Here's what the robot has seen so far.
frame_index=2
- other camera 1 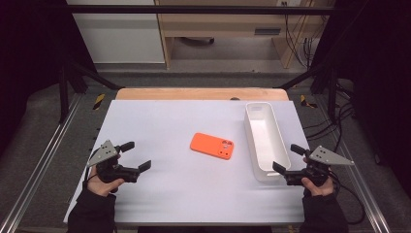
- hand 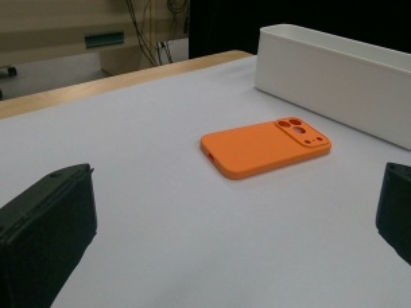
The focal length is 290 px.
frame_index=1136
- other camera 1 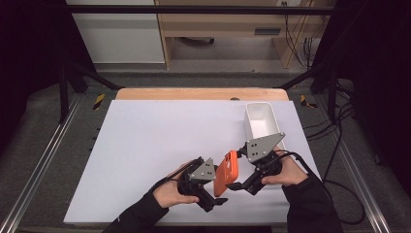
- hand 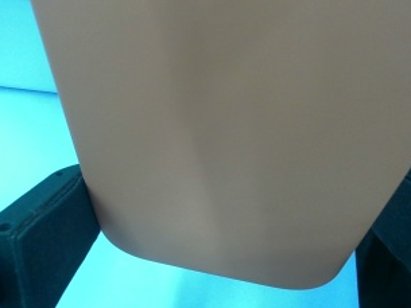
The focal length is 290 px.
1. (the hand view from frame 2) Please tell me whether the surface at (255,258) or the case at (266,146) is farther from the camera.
case at (266,146)
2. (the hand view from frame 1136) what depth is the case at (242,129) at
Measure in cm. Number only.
6.0
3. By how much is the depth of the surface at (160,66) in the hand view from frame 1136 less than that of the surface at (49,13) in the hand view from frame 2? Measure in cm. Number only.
120.7
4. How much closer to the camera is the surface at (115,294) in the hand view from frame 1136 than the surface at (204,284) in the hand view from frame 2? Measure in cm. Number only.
3.4
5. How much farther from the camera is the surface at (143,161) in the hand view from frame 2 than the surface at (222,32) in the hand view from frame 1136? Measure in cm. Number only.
25.8
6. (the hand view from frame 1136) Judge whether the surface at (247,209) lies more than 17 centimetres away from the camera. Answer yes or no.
No.
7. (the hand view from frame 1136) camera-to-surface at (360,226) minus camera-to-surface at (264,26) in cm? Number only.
2.1
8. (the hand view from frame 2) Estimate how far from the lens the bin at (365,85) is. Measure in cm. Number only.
37.3
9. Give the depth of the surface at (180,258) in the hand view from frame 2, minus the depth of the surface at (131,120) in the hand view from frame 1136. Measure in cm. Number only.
15.2
